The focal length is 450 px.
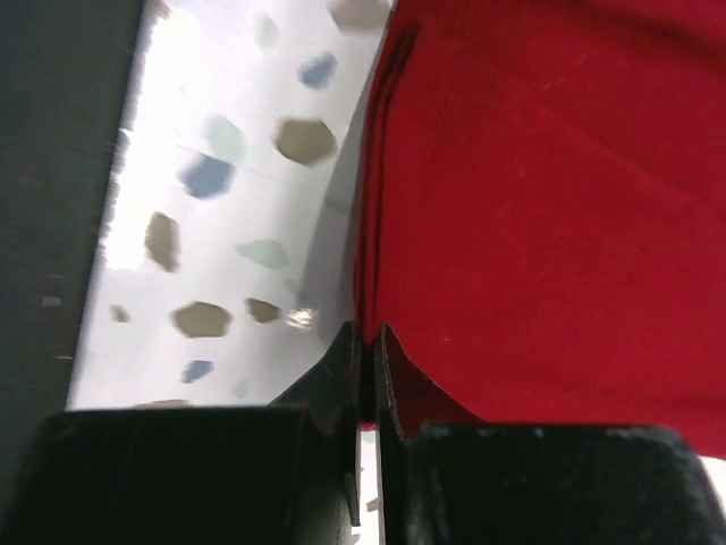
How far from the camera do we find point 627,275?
18.1cm

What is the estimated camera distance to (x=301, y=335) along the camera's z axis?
165mm

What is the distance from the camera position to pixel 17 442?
154 millimetres

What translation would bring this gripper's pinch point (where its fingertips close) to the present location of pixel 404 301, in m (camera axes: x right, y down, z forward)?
(0.013, -0.010, 0.010)

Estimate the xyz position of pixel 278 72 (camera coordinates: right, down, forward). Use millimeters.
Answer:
(-28, -61, 131)

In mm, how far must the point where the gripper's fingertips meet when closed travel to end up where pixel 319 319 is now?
23

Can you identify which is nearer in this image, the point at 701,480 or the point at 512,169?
the point at 701,480

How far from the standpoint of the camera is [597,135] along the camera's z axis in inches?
6.11

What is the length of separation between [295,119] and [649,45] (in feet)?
0.39

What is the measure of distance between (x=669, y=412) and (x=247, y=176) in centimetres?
22.3

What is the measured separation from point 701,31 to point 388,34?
10.7 cm

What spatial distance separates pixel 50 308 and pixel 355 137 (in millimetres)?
111

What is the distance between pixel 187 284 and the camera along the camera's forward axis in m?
0.15

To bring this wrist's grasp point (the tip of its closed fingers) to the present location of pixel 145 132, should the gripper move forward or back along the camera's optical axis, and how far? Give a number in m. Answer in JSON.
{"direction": "back", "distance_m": 0.020}

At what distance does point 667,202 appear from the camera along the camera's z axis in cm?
17.1

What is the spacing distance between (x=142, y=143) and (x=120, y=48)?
0.03m

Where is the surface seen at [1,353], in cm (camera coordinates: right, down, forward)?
(-11.8, 2.4, 14.1)

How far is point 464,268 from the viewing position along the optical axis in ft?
0.53

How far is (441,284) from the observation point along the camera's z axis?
161 mm

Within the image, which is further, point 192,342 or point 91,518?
point 192,342

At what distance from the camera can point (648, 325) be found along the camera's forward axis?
19.4 centimetres

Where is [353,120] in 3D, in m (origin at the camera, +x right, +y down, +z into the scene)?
(-0.006, -0.050, 0.141)

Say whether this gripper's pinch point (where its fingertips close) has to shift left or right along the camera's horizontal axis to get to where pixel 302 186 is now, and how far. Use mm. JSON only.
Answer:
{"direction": "left", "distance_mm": 21}

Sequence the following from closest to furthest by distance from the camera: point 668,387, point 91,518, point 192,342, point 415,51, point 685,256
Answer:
point 91,518 → point 415,51 → point 192,342 → point 685,256 → point 668,387

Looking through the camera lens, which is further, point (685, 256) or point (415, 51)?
point (685, 256)

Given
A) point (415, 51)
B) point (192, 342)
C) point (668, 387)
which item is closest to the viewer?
point (415, 51)

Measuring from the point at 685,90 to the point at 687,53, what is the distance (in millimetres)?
12
